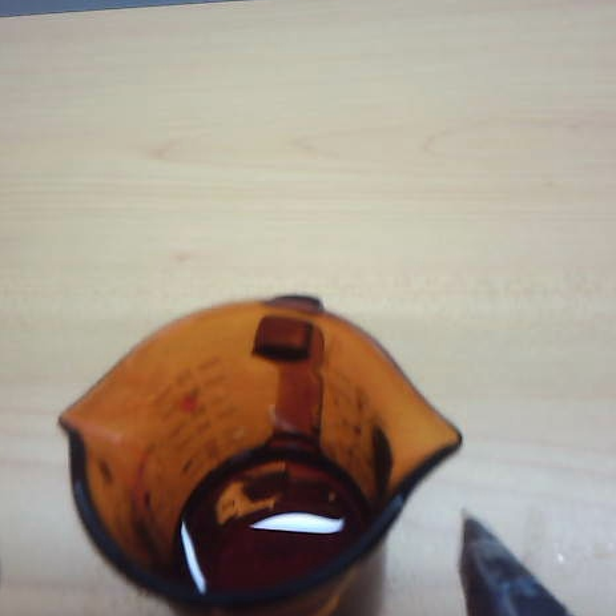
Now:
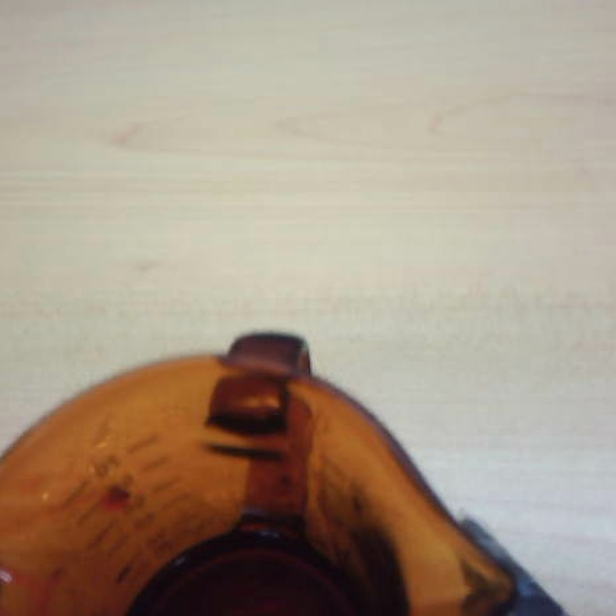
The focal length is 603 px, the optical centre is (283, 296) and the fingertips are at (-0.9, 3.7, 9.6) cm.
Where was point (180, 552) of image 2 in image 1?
[226, 457]
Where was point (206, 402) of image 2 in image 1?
[253, 335]
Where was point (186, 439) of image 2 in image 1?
[238, 363]
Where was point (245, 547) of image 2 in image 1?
[273, 460]
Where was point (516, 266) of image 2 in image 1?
[491, 260]
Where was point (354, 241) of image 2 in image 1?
[358, 239]
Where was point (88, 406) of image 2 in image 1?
[171, 333]
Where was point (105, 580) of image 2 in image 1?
[176, 468]
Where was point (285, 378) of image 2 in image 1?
[311, 314]
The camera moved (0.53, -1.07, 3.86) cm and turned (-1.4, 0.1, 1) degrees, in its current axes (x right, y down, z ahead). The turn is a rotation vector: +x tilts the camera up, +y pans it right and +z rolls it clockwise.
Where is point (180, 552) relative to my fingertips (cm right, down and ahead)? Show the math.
Same point in image 1: (226, 457)
Lens distortion: small
Corrected for the turn = (226, 457) rotated by (1.4, -0.1, -1) degrees = (228, 442)
Disparity in y = 442 - 552 = -110 px
Pixels from centre = 442 - 296 = 146 px
Depth = (focal length * move down - pixels from centre * move ahead) / disparity = (603 * (-1.07) - 146 * 3.86) / (-110) = (-645.21 - 563.56) / (-110) = -1208.77 / (-110) = 11.0 cm
Right of the camera = (x - centre x) * depth / focal length = (180 - 283) * 11.0 / 603 = -1.9 cm
Down from the camera = (y - centre y) * depth / focal length = (552 - 296) * 11.0 / 603 = 4.7 cm
Offset = (right, down, depth) - fingertips = (-1.9, 4.7, 11.0) - (-0.9, 3.7, 9.6) = (-1.0, 1.0, 1.4) cm
Between the fingers? maybe
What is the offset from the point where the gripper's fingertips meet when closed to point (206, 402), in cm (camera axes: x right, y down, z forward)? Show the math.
Same point in image 1: (253, 335)
Lens distortion: small
Corrected for the turn = (253, 335) rotated by (1.4, -0.1, -1) degrees = (253, 321)
Disparity in y = 321 - 402 = -81 px
Pixels from centre = 321 - 296 = 25 px
Depth = (focal length * move down - pixels from centre * move ahead) / disparity = (603 * (-1.07) - 25 * 3.86) / (-81) = (-645.21 - 96.5) / (-81) = -741.71 / (-81) = 9.2 cm
Right of the camera = (x - centre x) * depth / focal length = (206 - 283) * 9.2 / 603 = -1.2 cm
Down from the camera = (y - centre y) * depth / focal length = (402 - 296) * 9.2 / 603 = 1.6 cm
Offset = (right, down, depth) - fingertips = (-1.2, 1.6, 9.2) - (-0.9, 3.7, 9.6) = (-0.3, -2.1, -0.4) cm
Between the fingers? no
